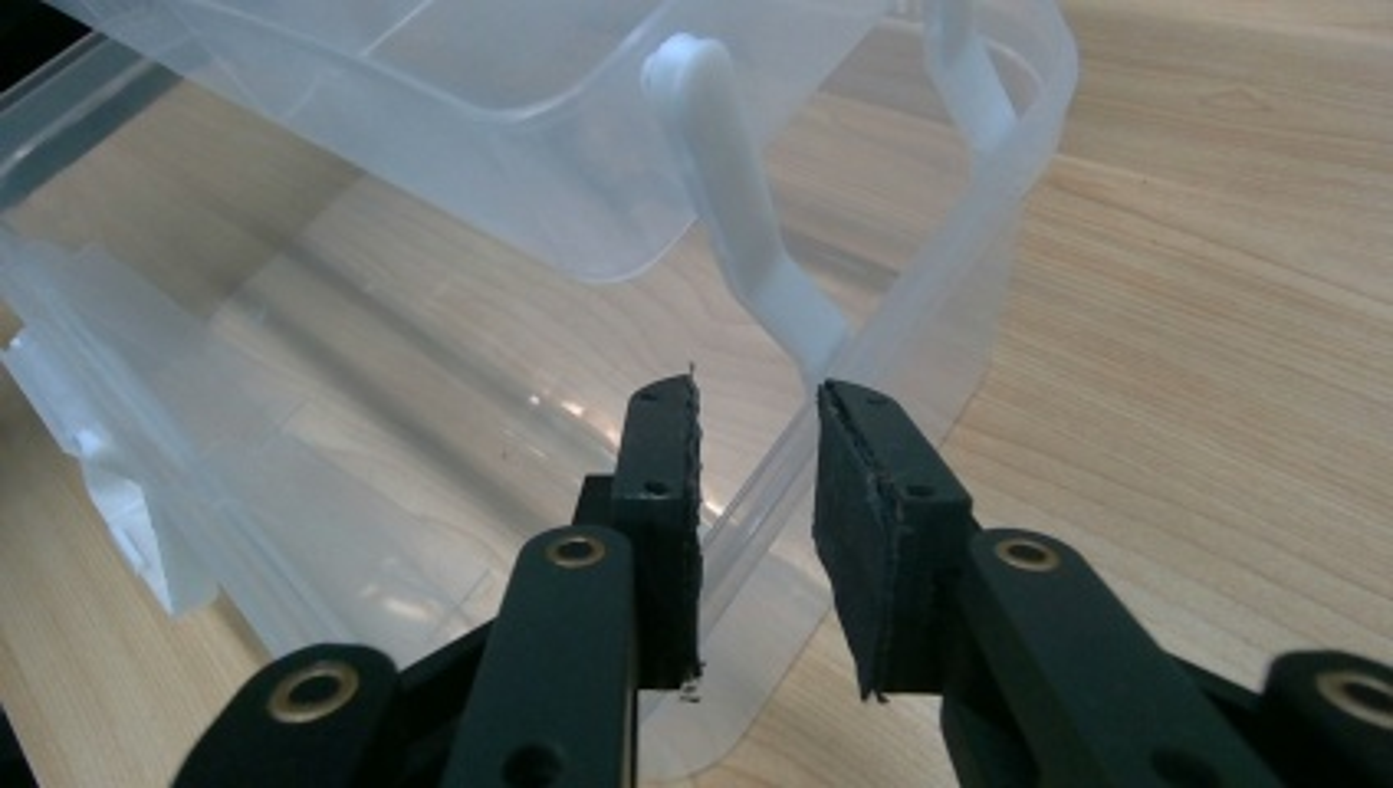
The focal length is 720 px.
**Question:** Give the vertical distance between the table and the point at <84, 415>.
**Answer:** 0.096 m.

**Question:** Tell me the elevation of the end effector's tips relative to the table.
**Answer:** 0.100 m.

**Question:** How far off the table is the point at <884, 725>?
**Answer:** 0.000 m.

